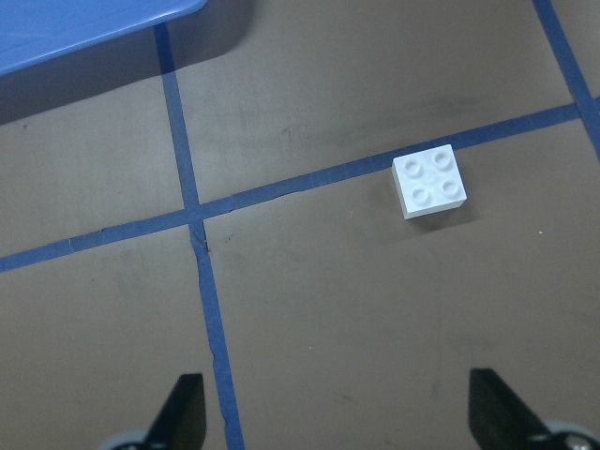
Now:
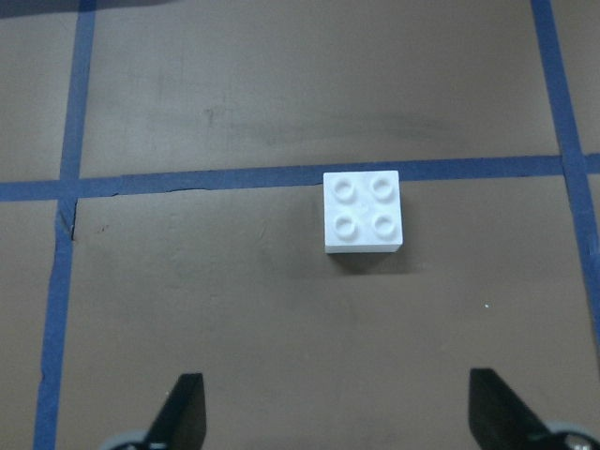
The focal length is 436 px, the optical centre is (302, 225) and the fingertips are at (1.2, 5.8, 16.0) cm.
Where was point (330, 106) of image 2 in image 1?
[381, 105]
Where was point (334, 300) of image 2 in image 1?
[420, 253]
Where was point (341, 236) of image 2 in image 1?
[419, 203]
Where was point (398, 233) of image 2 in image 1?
[462, 191]
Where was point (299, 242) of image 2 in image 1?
[382, 215]
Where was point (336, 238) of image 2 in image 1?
[415, 206]
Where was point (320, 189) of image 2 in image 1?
[389, 172]
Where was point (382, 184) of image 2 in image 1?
[441, 156]
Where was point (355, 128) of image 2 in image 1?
[406, 118]
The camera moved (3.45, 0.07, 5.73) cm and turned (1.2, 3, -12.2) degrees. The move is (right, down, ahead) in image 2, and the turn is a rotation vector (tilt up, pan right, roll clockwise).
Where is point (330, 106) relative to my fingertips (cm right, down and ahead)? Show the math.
In image 1: (381, 105)
Lens distortion: small
With the camera's turn undone = (381, 105) rotated by (-1.2, -3, 12.2) degrees = (380, 132)
Disparity in x = 380 - 330 = 50 px
Pixels from centre = 380 - 302 = 78 px
Depth = (focal length * move right - pixels from centre * move ahead) / disparity = (436 * 3.45 - 78 * 5.73) / 50 = (1504.2 - 446.94) / 50 = 1057.26 / 50 = 21.1 cm
Right of the camera = (x - centre x) * depth / focal length = (330 - 302) * 21.1 / 436 = 1.4 cm
Down from the camera = (y - centre y) * depth / focal length = (106 - 225) * 21.1 / 436 = -5.8 cm
From the fingertips = (right, down, depth) - fingertips = (1.4, -5.8, 21.1) - (1.2, 5.8, 16.0) = (0.2, -11.6, 5.1) cm
If I closed now, would that point be between the fingertips? no
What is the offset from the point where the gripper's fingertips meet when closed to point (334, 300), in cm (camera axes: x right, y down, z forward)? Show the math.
In image 1: (420, 253)
Lens distortion: small
With the camera's turn undone = (420, 253) rotated by (-1.2, -3, 12.2) degrees = (387, 283)
Disparity in x = 387 - 334 = 53 px
Pixels from centre = 387 - 302 = 85 px
Depth = (focal length * move right - pixels from centre * move ahead) / disparity = (436 * 3.45 - 85 * 5.73) / 53 = (1504.2 - 487.05) / 53 = 1017.15 / 53 = 19.2 cm
Right of the camera = (x - centre x) * depth / focal length = (334 - 302) * 19.2 / 436 = 1.4 cm
Down from the camera = (y - centre y) * depth / focal length = (300 - 225) * 19.2 / 436 = 3.3 cm
From the fingertips = (right, down, depth) - fingertips = (1.4, 3.3, 19.2) - (1.2, 5.8, 16.0) = (0.2, -2.5, 3.2) cm
If I closed now, would that point be between the fingertips? no
